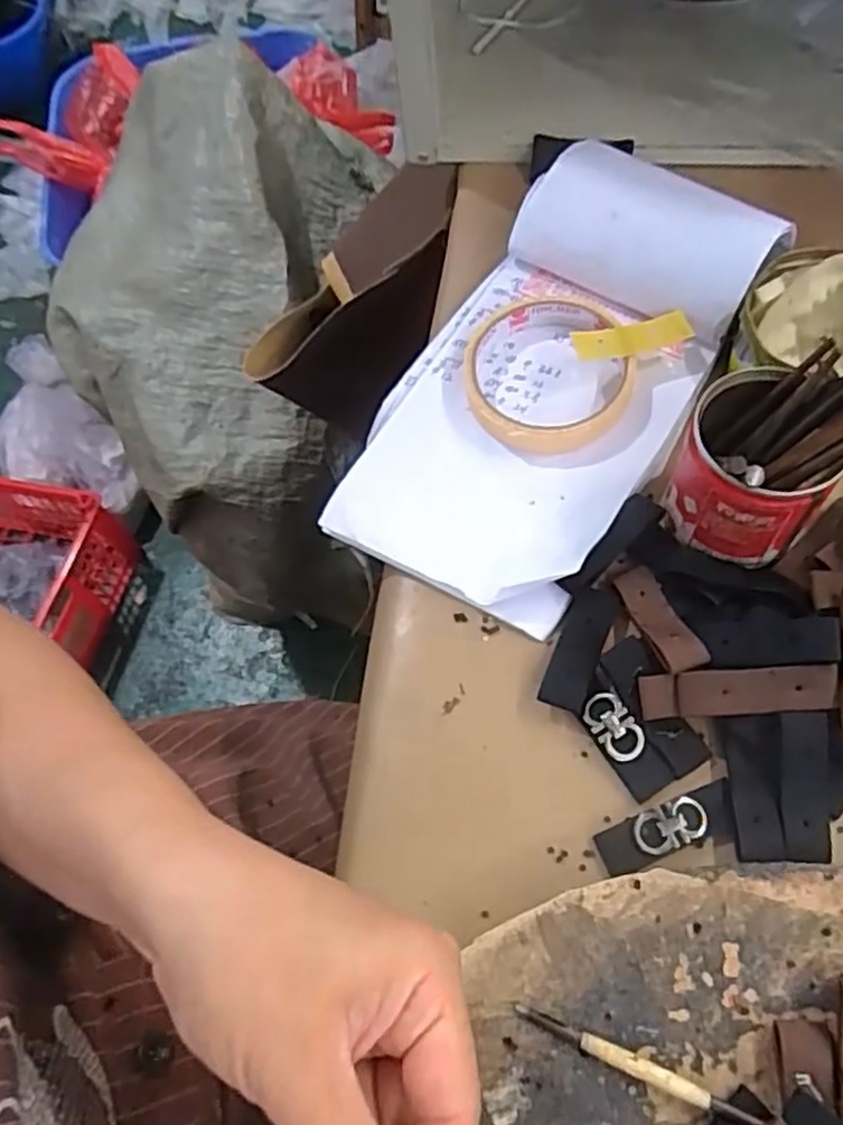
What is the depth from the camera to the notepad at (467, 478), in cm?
37.4
